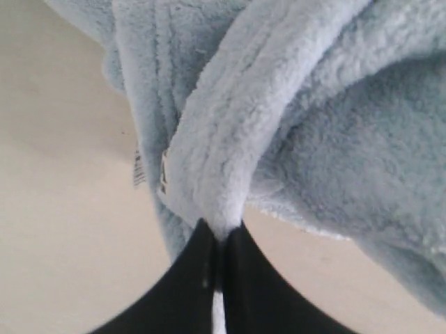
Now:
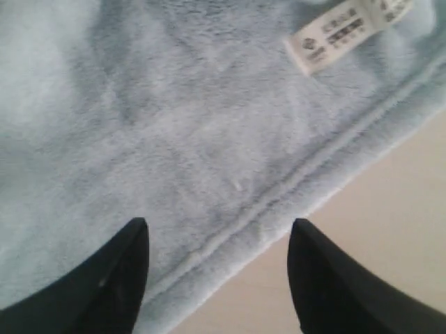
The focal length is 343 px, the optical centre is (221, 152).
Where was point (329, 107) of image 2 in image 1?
out of view
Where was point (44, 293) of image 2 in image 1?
on the gripper
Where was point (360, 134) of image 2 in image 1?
out of view
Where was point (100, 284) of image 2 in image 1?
on the gripper
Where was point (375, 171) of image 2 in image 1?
out of view
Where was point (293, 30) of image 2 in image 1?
out of view
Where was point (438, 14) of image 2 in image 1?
out of view
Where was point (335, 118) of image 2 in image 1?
out of view
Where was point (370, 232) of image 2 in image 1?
out of view
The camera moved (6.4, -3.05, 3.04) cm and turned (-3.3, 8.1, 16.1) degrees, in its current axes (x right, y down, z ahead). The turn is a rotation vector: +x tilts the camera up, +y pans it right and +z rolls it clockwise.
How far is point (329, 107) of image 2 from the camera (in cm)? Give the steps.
In image 1: out of view, so can't triangulate
Depth by eye ≈ 17.0 cm
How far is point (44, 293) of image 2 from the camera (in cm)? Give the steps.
In image 1: it moves with the camera, so can't triangulate
Depth by eye ≈ 7.1 cm
